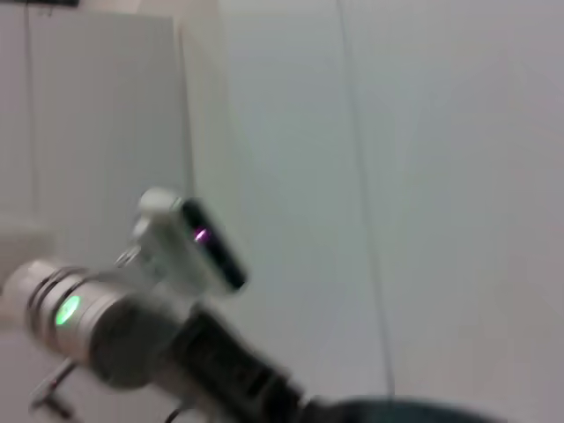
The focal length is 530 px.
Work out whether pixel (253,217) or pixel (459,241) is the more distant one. pixel (253,217)
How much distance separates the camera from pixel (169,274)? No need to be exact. roughly 43 centimetres
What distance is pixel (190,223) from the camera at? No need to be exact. roughly 42 centimetres
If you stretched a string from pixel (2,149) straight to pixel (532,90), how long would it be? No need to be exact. roughly 112 centimetres
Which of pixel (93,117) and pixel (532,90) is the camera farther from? pixel (93,117)
